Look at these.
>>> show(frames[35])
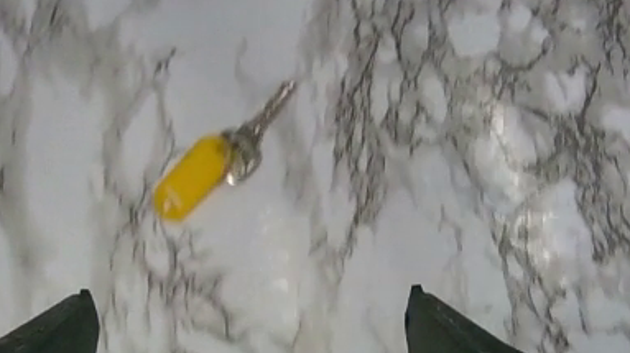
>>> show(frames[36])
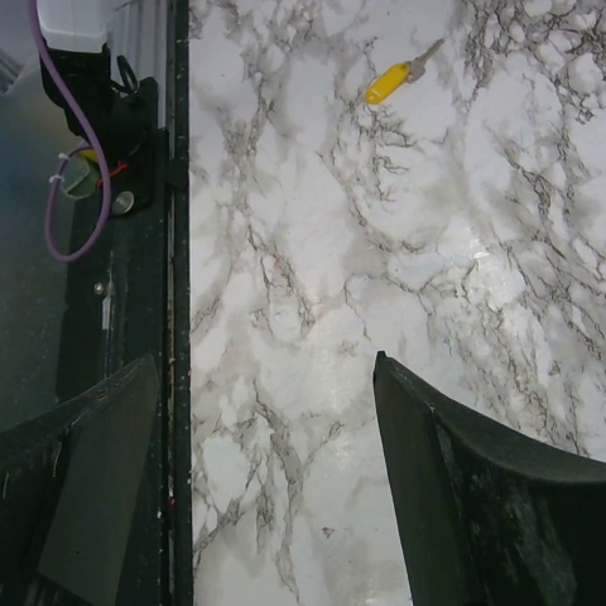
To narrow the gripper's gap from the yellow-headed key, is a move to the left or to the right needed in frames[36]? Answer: right
